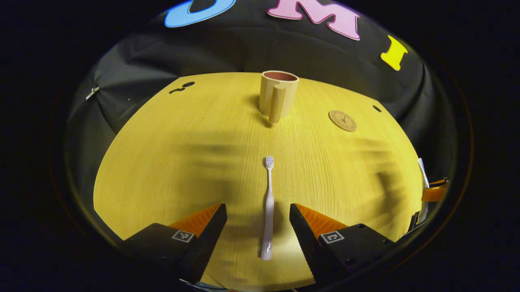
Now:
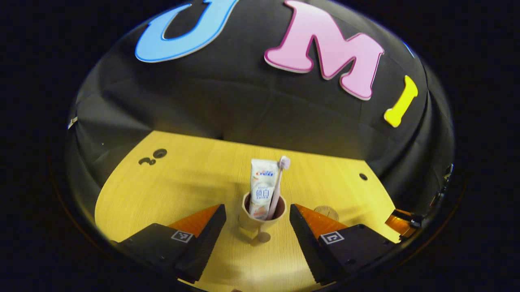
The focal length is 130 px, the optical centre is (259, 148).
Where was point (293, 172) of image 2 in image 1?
[306, 89]
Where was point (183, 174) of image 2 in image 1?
[211, 90]
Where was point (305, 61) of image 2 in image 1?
[296, 13]
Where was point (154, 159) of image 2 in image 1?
[184, 89]
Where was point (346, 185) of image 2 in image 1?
[357, 107]
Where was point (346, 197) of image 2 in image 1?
[358, 114]
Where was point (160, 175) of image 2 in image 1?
[191, 94]
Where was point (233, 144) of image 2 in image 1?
[252, 74]
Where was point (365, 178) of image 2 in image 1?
[377, 111]
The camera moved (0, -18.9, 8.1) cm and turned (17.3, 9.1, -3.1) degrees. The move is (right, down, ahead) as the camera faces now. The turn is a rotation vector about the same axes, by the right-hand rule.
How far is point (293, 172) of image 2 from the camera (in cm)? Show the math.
Same point in image 1: (306, 89)
Lens distortion: too large to triangulate
Estimated depth ≈ 40.4 cm
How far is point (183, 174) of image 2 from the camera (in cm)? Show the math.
Same point in image 1: (211, 90)
Lens distortion: too large to triangulate
Estimated depth ≈ 30.2 cm
